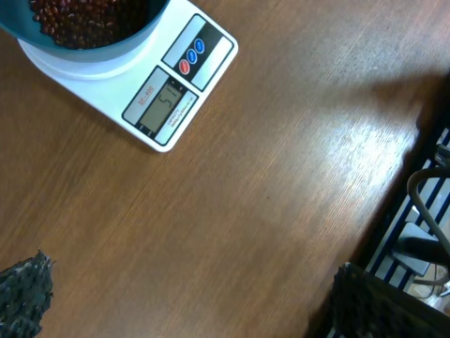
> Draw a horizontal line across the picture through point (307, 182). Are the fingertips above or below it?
Below.
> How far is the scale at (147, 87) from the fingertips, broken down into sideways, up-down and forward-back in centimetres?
5.2 centimeters left, 0.9 centimeters up, 25.3 centimeters forward.
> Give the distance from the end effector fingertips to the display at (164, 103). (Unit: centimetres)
25.2 centimeters.
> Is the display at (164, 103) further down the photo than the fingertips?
No.
